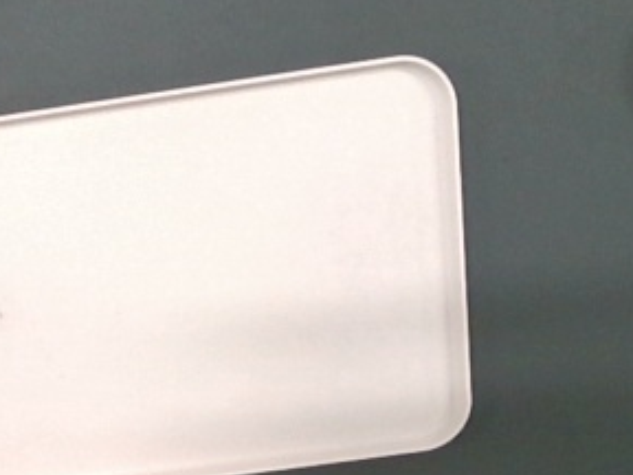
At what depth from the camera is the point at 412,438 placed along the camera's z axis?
22.62 inches

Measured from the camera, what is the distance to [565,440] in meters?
0.588

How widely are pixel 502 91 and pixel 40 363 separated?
326 millimetres

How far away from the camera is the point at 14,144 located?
1.614 feet

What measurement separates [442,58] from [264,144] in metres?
0.113

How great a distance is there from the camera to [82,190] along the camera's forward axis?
1.654ft

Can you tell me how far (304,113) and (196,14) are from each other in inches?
3.32

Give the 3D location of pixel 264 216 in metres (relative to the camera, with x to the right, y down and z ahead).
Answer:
(-0.033, -0.012, 0.527)

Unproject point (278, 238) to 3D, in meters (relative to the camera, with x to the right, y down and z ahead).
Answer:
(-0.025, 0.001, 0.531)

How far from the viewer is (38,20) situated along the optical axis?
48.5cm

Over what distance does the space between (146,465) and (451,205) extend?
0.843ft

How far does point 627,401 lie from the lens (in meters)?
0.588

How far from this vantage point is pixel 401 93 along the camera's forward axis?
52.5 centimetres

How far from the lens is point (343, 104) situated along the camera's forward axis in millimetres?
520

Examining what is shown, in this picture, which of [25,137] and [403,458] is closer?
[25,137]

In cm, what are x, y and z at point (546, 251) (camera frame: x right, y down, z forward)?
(13.9, 1.0, 55.9)

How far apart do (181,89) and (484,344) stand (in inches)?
9.84

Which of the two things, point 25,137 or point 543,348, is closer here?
point 25,137

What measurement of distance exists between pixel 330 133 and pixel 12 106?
18.9 cm

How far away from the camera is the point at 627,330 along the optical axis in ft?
1.895
